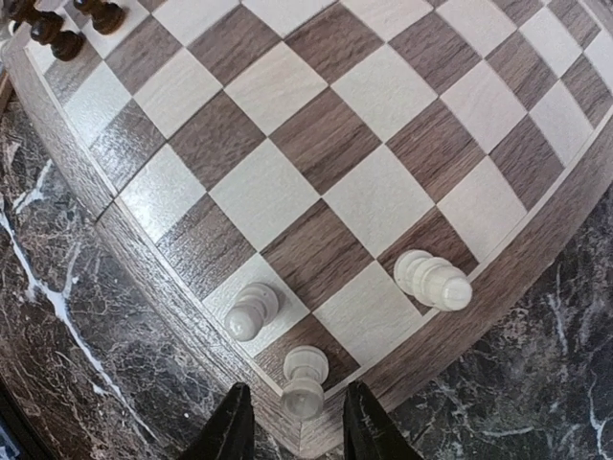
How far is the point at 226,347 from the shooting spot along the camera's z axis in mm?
123

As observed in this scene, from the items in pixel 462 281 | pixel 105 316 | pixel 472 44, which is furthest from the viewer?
pixel 105 316

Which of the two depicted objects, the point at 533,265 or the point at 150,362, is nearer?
the point at 533,265

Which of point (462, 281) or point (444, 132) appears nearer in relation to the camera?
point (462, 281)

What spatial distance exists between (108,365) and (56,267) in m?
0.064

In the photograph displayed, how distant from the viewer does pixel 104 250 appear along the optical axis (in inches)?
6.02

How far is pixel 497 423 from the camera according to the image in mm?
150

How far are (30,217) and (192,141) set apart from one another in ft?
0.427

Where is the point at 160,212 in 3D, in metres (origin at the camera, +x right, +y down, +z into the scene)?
(-0.054, -0.007, 0.122)

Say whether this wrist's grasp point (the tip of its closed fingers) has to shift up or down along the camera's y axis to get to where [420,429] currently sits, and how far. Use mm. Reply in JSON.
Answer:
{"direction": "down", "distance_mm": 60}

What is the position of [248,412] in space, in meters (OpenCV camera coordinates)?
(-0.015, 0.057, 0.091)

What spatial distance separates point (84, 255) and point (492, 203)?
19.9 centimetres

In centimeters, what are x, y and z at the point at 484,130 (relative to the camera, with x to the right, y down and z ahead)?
(7.4, -3.9, 11.2)

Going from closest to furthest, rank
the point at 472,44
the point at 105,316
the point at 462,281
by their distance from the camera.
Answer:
the point at 462,281, the point at 472,44, the point at 105,316

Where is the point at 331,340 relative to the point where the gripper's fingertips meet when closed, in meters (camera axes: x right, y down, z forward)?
(0.013, -0.010, 0.026)

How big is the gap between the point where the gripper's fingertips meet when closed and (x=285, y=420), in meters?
0.041

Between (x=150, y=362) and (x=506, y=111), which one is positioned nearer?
(x=506, y=111)

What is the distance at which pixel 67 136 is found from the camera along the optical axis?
0.406ft

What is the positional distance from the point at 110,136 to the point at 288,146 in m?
0.078

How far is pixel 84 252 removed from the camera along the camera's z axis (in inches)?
6.05

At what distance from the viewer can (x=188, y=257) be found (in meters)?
0.122

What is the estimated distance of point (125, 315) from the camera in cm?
15.5

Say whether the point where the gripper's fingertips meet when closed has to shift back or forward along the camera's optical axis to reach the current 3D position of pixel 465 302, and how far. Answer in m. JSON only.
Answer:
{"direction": "back", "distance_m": 0.019}

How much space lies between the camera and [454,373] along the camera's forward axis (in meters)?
0.149

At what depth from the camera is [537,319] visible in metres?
0.144

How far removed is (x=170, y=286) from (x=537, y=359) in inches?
7.86

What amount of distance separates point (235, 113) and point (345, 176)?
4.8 cm
